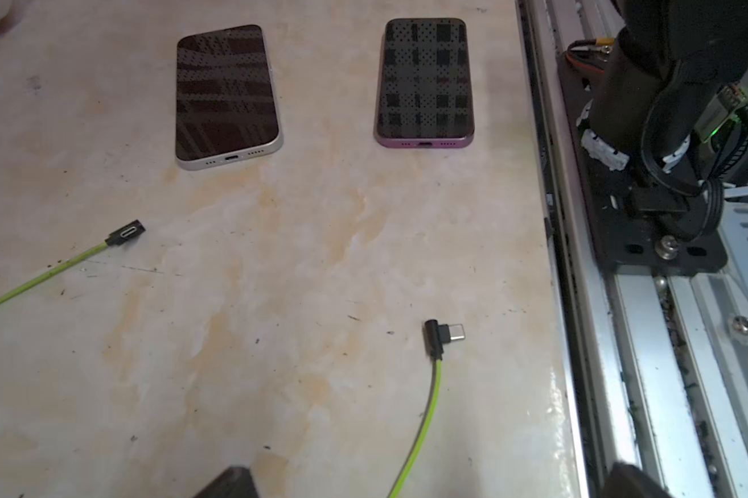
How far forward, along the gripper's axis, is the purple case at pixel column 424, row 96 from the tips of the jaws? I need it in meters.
0.258 meters more.

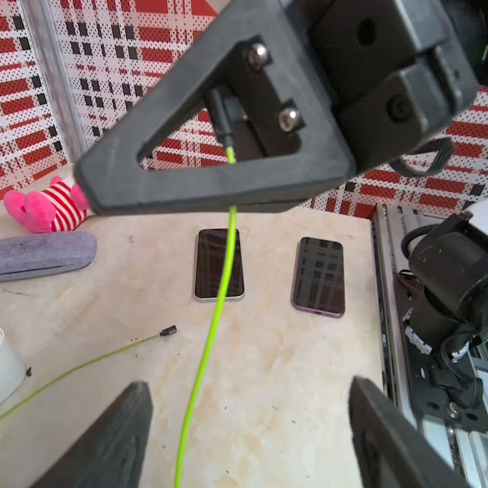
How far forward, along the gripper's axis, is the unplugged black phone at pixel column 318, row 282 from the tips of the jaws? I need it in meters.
0.296 meters more.

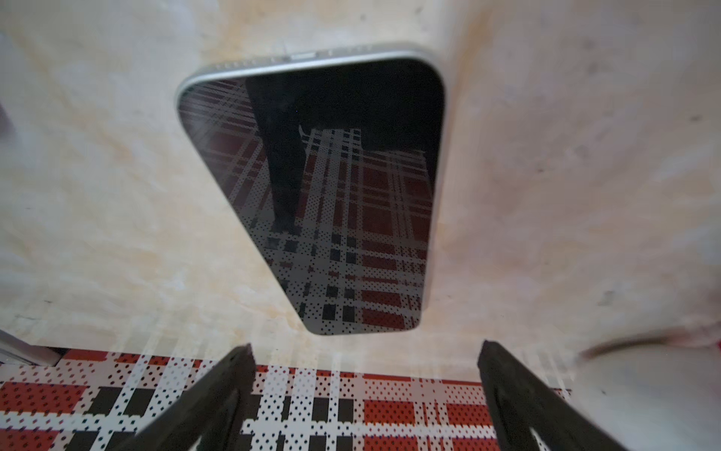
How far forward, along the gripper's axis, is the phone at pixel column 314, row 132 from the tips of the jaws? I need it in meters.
0.016 meters more.

